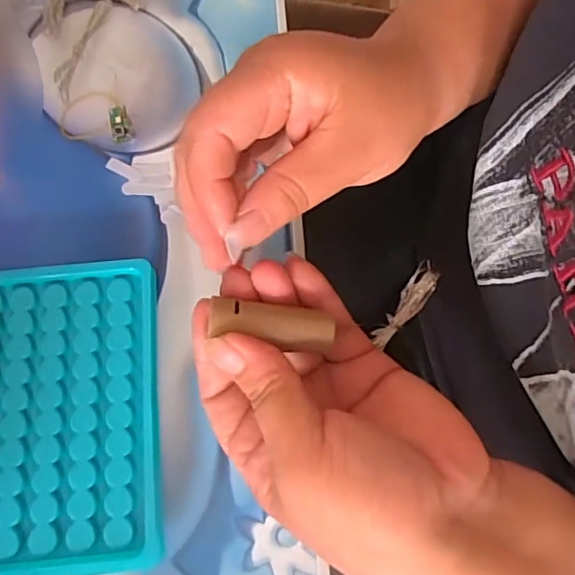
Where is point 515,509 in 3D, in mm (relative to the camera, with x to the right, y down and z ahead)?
(73, 71, 192)

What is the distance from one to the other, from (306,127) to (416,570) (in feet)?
0.50

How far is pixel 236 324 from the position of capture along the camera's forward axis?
0.694 feet

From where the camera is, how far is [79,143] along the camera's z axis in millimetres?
302

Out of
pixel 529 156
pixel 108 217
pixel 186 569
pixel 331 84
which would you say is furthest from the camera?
pixel 108 217

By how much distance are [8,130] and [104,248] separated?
0.320 feet

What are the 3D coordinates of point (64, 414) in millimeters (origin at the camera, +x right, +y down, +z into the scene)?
(-101, 56, 251)

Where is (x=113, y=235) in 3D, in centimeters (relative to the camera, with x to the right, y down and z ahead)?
(-9.4, -2.9, 28.8)

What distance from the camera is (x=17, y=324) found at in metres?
0.26

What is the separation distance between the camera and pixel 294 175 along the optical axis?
198 millimetres

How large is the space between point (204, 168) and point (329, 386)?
107 mm

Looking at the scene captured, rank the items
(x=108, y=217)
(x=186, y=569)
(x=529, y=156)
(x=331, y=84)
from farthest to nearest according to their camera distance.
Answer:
(x=108, y=217) > (x=186, y=569) > (x=529, y=156) > (x=331, y=84)

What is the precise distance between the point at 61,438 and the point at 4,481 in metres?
0.03

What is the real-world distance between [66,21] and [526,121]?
27.5cm

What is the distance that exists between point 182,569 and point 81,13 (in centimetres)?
31.5

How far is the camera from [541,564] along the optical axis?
0.18 metres

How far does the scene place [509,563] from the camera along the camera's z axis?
18.3 centimetres

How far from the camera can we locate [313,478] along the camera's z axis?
187 millimetres

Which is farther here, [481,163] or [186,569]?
[186,569]

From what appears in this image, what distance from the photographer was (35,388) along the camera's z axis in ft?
0.83

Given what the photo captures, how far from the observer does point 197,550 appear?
0.26m

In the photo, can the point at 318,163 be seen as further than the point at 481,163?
No

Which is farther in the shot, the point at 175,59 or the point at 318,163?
the point at 175,59
